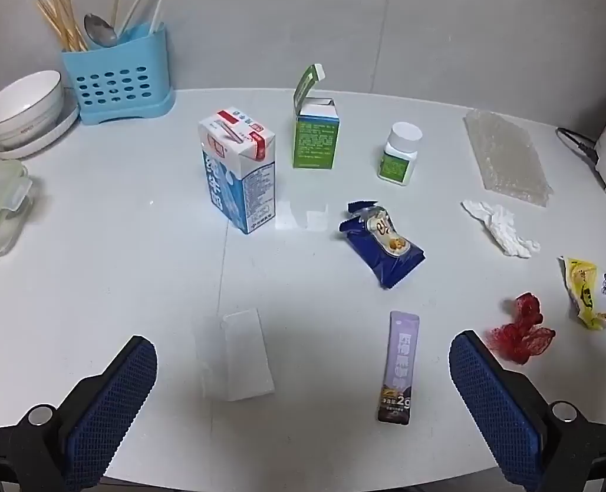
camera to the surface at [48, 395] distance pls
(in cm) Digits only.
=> 24.1
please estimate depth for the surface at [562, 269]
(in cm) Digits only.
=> 36.3
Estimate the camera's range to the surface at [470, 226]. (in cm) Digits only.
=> 39.3
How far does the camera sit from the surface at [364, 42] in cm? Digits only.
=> 48.0
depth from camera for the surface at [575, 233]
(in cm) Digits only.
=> 40.3
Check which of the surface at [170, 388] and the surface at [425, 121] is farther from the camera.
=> surface at [425, 121]
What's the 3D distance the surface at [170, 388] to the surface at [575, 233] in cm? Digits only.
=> 52.3
